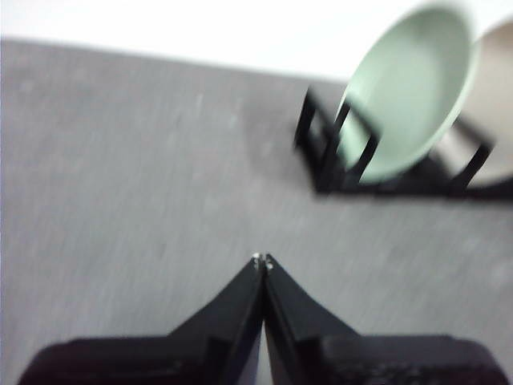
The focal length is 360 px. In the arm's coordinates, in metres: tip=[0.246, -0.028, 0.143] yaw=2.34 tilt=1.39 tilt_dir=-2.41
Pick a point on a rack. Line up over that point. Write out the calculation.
Rack: at (337, 160)
Where the gripper would land: below the image
Error right in the image: about 0.097 m
Error up in the image: about 0.265 m
Image right, in the arm's axes = (cos(yaw), sin(yaw)) = (cos(2.34), sin(2.34)) = (-0.696, 0.718)
Image up, in the arm's axes = (-sin(yaw), cos(yaw)) = (-0.718, -0.696)
Move = error right * image right + error up * image up = 0.097 * (-0.696, 0.718) + 0.265 * (-0.718, -0.696) = (-0.258, -0.115) m
Target = tip + move = (0.246, -0.028) + (-0.258, -0.115) = (-0.012, -0.143) m
Distance to move = sqrt((-0.258)^2 + (-0.115)^2) = 0.282 m
Lined up before moving (within 0.02 m)? 0.282 >= 0.02, so no
